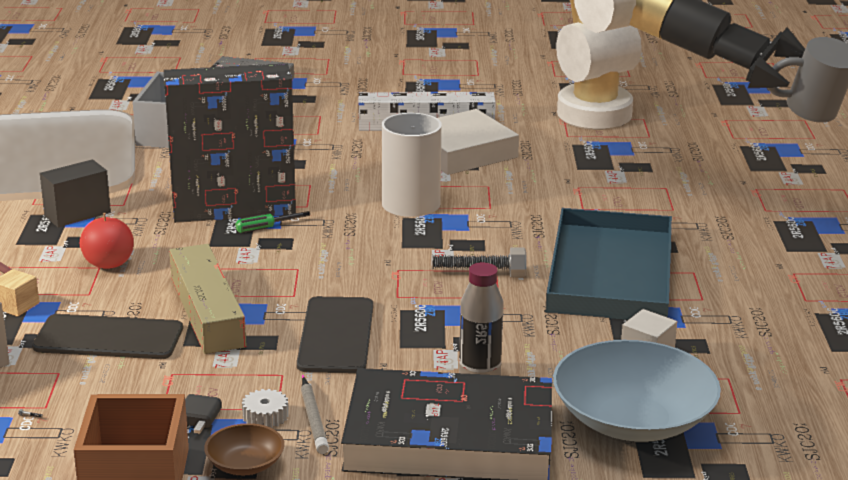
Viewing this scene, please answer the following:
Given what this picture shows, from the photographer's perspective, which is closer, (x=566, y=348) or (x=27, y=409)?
(x=27, y=409)

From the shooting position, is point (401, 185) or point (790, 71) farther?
point (790, 71)

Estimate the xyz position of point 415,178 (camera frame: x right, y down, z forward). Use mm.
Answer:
(-11, -79, 2023)

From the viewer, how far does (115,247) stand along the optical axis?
188.0 cm

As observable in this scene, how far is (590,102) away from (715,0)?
649 millimetres

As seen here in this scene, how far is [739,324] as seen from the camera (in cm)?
180.8

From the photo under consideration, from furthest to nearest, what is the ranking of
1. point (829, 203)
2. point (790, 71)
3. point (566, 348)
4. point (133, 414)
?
point (790, 71), point (829, 203), point (566, 348), point (133, 414)

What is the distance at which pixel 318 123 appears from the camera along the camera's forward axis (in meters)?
2.321

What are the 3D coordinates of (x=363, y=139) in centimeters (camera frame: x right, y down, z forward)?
(-8.8, -14.5, 227.0)

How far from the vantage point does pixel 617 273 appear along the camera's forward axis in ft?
6.260

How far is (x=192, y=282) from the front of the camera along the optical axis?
179.9 centimetres

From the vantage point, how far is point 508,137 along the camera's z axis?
7.199ft

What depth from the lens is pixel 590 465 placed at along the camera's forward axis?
155.7 centimetres

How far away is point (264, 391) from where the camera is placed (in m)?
1.637

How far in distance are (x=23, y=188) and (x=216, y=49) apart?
58.2 cm

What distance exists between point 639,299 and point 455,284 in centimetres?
22.0

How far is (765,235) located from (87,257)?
85.2 centimetres
